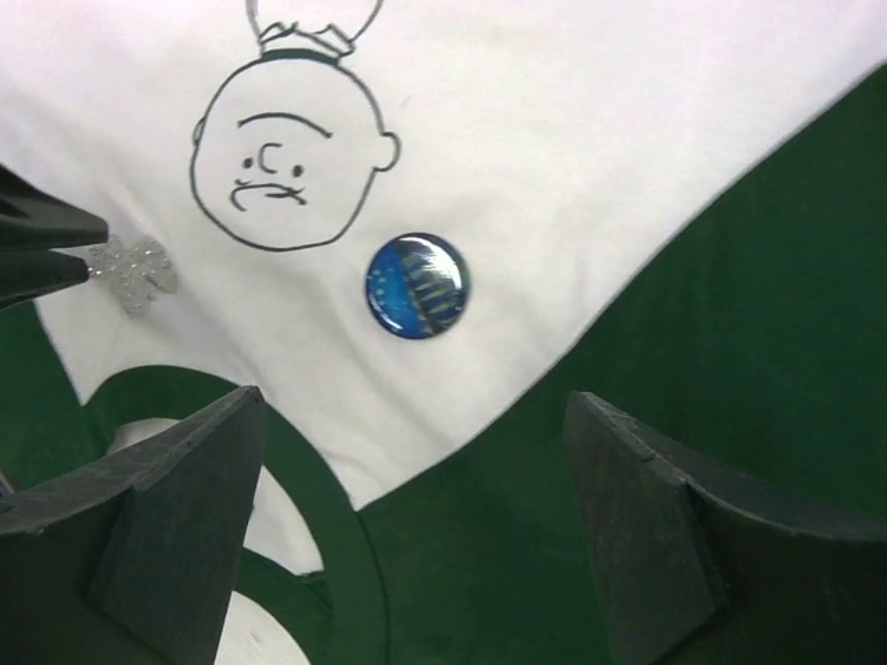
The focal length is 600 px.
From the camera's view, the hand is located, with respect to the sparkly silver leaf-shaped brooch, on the right.
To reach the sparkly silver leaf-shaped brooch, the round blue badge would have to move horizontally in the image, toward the left.
